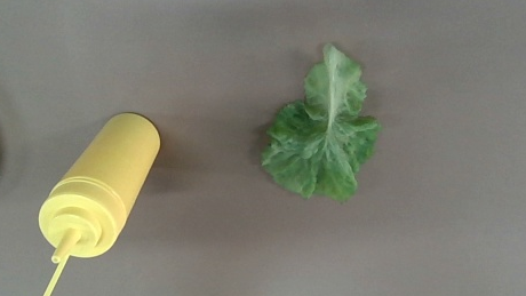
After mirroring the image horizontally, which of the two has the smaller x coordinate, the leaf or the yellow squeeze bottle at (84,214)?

The leaf

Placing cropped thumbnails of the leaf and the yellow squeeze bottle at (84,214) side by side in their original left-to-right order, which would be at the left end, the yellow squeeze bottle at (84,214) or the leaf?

The yellow squeeze bottle

